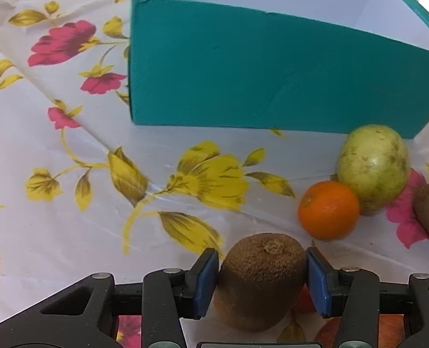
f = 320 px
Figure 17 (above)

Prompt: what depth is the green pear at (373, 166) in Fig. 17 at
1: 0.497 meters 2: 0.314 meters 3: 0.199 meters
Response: 3: 0.199 meters

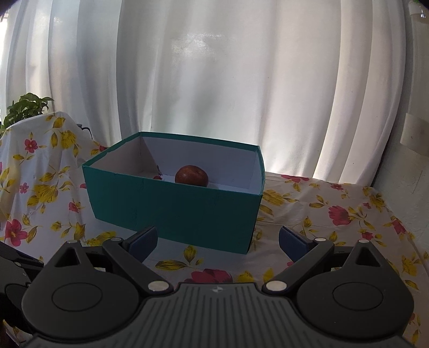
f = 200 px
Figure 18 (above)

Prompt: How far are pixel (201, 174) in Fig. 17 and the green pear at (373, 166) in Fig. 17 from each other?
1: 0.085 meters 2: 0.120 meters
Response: 2: 0.120 meters

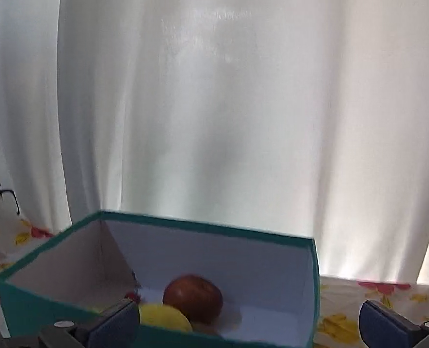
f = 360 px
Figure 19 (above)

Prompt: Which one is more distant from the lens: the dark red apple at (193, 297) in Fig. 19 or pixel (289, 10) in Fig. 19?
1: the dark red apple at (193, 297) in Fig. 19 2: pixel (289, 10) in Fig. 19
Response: 2: pixel (289, 10) in Fig. 19

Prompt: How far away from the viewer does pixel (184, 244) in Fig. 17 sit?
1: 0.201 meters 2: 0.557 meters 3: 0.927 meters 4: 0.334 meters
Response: 1: 0.201 meters

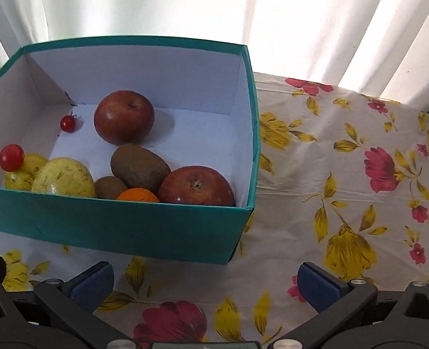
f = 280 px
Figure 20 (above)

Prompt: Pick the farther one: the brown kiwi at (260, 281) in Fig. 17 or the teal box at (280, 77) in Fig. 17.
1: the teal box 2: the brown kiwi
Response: 1: the teal box

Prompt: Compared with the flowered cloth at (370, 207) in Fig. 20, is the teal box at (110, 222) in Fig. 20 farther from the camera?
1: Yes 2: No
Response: 2: No

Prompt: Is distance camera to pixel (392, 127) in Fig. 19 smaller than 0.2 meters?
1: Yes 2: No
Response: 2: No

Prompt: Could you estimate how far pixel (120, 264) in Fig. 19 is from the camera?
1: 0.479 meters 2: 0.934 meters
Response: 1: 0.479 meters

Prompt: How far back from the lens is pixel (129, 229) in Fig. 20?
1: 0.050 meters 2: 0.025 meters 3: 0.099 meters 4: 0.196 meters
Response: 4: 0.196 meters

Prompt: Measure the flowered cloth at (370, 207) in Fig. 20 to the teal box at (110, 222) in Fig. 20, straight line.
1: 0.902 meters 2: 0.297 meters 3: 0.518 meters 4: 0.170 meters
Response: 2: 0.297 meters

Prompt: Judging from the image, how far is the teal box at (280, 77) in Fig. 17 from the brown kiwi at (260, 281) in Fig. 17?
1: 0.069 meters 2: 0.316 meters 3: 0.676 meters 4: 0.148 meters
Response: 4: 0.148 meters

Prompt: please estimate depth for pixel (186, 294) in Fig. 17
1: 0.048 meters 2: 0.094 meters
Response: 2: 0.094 meters

